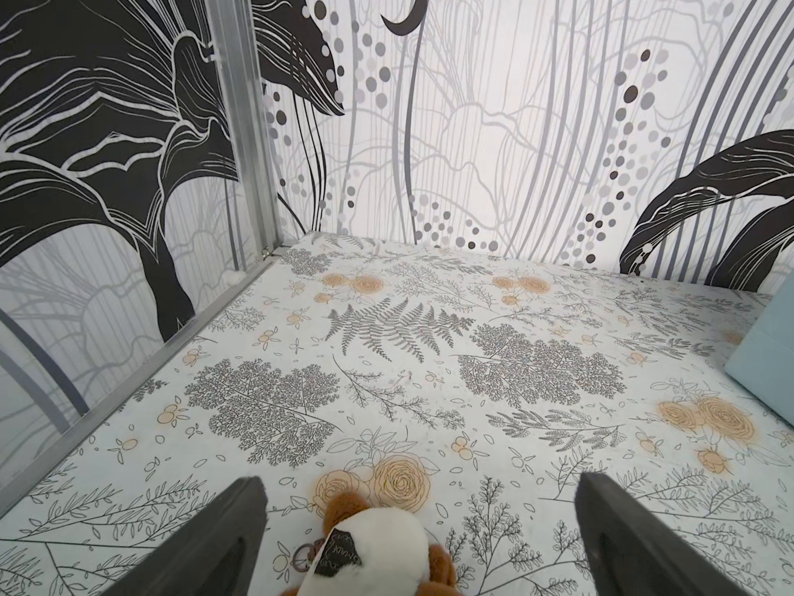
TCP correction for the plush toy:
Left: 0.7 inches; down: 3.4 inches.
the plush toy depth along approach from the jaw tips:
1.1 inches.
